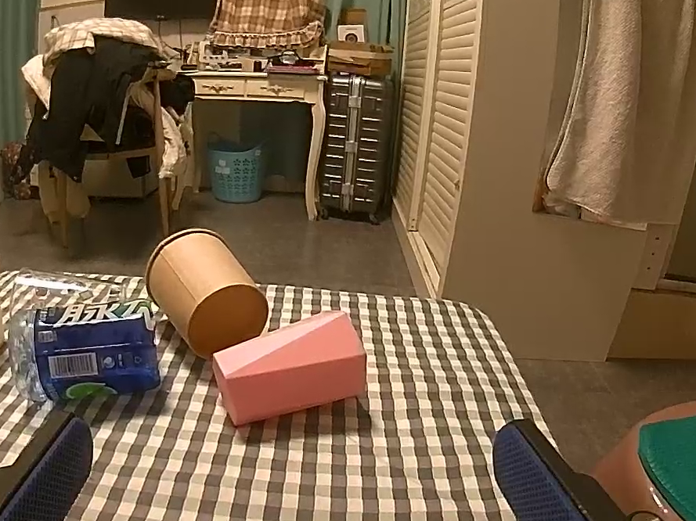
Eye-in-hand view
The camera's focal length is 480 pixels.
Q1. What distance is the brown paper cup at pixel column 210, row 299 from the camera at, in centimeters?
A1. 36.1 cm

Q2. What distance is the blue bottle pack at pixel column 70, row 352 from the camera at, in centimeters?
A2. 30.4 cm

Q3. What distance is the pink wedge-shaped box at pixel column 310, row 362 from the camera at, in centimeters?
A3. 31.4 cm

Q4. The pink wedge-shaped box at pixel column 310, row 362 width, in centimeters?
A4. 5.7 cm

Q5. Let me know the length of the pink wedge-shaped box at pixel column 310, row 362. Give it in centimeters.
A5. 10.0 cm

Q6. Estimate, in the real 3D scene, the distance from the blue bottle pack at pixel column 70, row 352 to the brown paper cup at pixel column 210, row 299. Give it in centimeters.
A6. 11.2 cm

